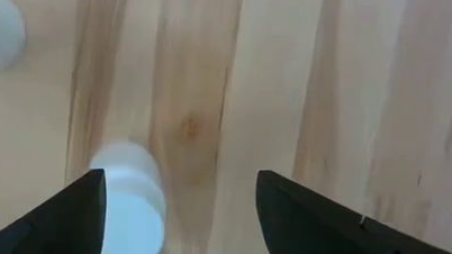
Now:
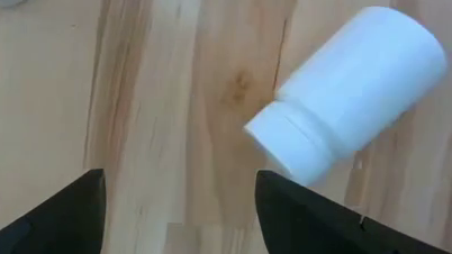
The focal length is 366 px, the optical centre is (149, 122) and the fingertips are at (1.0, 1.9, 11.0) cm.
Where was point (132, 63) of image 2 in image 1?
[100, 111]
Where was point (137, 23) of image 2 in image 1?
[103, 79]
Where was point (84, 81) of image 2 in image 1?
[62, 123]
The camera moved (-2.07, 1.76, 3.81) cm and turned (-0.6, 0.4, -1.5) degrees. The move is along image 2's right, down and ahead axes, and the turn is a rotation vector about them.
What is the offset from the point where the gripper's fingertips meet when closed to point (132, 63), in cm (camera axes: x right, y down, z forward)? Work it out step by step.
In image 1: (100, 111)
Lens distortion: small
Corrected for the turn = (100, 111) rotated by (0.6, -0.4, 1.5) degrees = (98, 106)
Parallax in y = 106 − 63 = 43 px
Pixels from centre = 106 − 122 = -16 px
Depth = (focal length × move down − pixels from centre × move ahead) / parallax = (366 × 1.76 − (-16) × 3.81) / 43 = (644.16 − (-60.96)) / 43 = 705.12 / 43 = 16.4 cm
Right of the camera = (x − centre x) × depth / focal length = (132 − 149) × 16.4 / 366 = -0.8 cm
Down from the camera = (y − centre y) × depth / focal length = (63 − 122) × 16.4 / 366 = -2.6 cm
From the fingertips = (right, down, depth) − fingertips = (-0.8, -2.6, 16.4) − (1.0, 1.9, 11.0) = (-1.8, -4.5, 5.4) cm
Between the fingers? no
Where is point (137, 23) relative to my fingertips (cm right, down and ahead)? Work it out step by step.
In image 1: (103, 79)
Lens distortion: small
Corrected for the turn = (103, 79) rotated by (0.6, -0.4, 1.5) degrees = (102, 74)
Parallax in y = 74 − 23 = 51 px
Pixels from centre = 74 − 122 = -48 px
Depth = (focal length × move down − pixels from centre × move ahead) / parallax = (366 × 1.76 − (-48) × 3.81) / 51 = (644.16 − (-182.88)) / 51 = 827.04 / 51 = 16.2 cm
Right of the camera = (x − centre x) × depth / focal length = (137 − 149) × 16.2 / 366 = -0.5 cm
Down from the camera = (y − centre y) × depth / focal length = (23 − 122) × 16.2 / 366 = -4.4 cm
From the fingertips = (right, down, depth) − fingertips = (-0.5, -4.4, 16.2) − (1.0, 1.9, 11.0) = (-1.5, -6.3, 5.2) cm
Between the fingers? no
